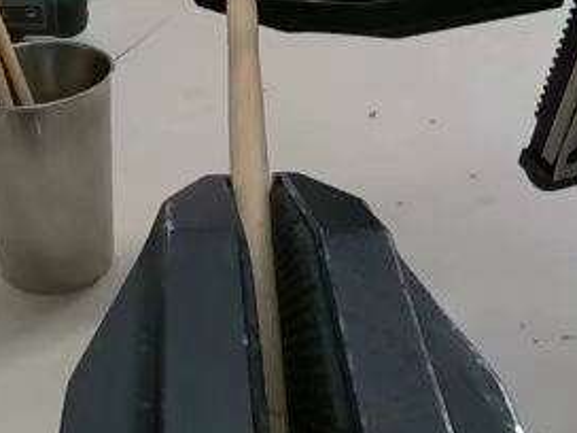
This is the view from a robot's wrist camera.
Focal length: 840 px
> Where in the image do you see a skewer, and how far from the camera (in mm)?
(x=247, y=141), 105 mm
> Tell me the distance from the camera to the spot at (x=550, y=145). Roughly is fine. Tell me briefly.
Approximately 190 mm.
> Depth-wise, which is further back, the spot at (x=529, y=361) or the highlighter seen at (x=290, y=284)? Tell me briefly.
No highlighter in view, so I can't say.
